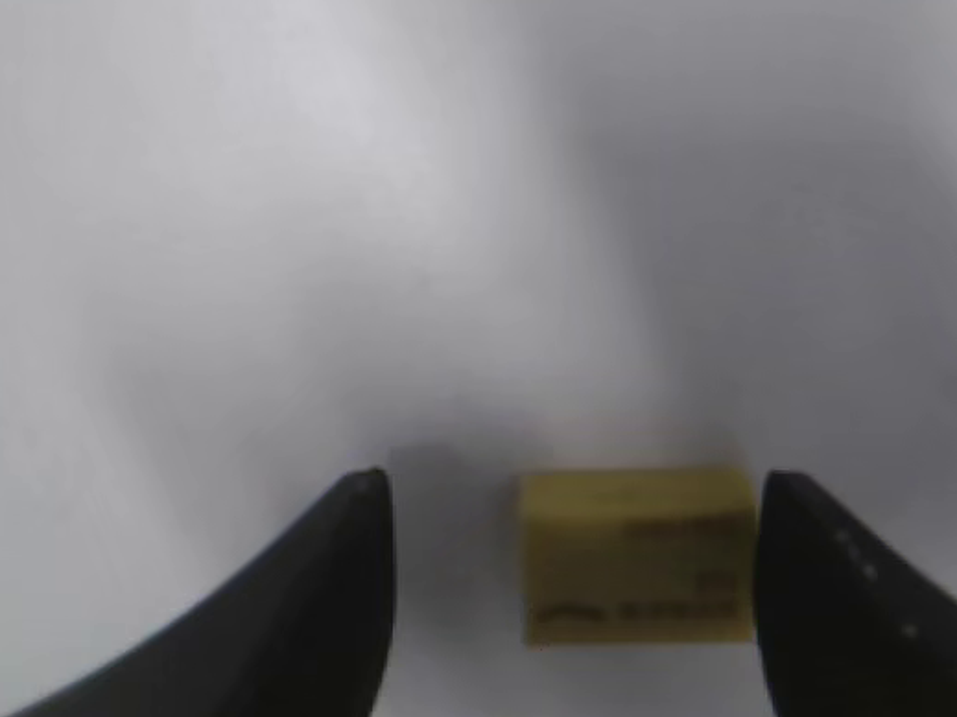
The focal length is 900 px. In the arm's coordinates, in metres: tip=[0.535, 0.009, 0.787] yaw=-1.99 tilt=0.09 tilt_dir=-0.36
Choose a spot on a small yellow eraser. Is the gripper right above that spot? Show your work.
Small yellow eraser: pixel (631, 555)
Where the gripper would land: (573, 546)
Error right in the image ≈ 0.008 m
Error up in the image ≈ -0.001 m
Image right, in the arm's axes = (cos(yaw), sin(yaw)) = (cos(-1.99), sin(-1.99)) = (-0.407, -0.913)
Image up, in the arm's axes = (-sin(yaw), cos(yaw)) = (0.913, -0.407)
Move = error right × image right + error up × image up = 0.008 × (-0.407, -0.913) + (-0.001) × (0.913, -0.407) = (-0.004, -0.007) m
New position = tip + move = (0.535, 0.009) + (-0.004, -0.007) = (0.531, 0.002) m
Length of the move = √((-0.004)² + (-0.007)²) = 0.008 m
Lined up (within 0.02 m)? 0.008 < 0.02, so yes
